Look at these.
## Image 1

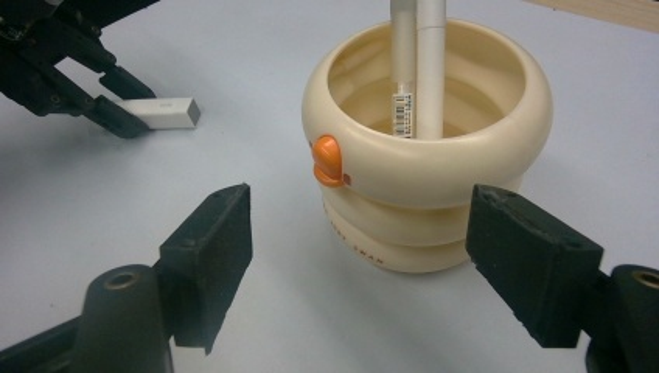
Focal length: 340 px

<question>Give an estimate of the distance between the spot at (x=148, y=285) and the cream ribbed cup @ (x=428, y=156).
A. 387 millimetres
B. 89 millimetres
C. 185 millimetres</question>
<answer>B.</answer>
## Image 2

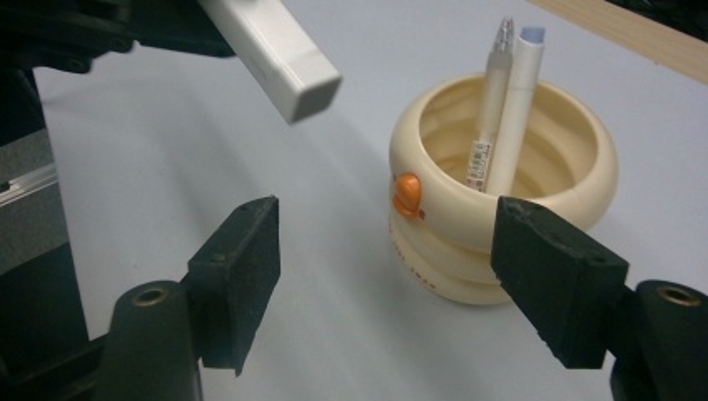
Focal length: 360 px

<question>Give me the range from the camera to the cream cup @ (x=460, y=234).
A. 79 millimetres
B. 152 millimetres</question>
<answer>B.</answer>
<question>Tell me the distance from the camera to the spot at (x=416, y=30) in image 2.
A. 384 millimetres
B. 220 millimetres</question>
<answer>A.</answer>
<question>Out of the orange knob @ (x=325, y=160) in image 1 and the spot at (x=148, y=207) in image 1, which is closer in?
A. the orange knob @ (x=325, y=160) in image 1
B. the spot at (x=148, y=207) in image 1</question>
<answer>A.</answer>
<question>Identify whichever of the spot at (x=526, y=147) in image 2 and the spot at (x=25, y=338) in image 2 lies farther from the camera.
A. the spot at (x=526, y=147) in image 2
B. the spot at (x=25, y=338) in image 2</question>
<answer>B.</answer>
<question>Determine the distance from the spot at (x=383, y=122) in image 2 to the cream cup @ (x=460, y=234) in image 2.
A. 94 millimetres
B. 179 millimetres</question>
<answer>B.</answer>
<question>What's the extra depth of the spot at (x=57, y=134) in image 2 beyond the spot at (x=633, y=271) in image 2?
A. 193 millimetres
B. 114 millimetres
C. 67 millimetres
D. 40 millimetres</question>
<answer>B.</answer>
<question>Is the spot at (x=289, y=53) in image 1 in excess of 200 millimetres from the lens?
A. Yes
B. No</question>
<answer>A.</answer>
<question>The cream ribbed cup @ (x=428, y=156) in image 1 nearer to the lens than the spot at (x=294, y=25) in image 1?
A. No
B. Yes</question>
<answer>B.</answer>
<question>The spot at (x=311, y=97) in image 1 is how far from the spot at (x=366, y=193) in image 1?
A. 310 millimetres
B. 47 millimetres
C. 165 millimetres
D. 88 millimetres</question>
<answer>B.</answer>
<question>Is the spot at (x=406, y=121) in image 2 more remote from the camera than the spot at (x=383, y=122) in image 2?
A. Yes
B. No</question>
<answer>B.</answer>
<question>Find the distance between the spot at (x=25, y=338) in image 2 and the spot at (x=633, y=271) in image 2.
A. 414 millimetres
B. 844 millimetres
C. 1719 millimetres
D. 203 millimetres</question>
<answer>A.</answer>
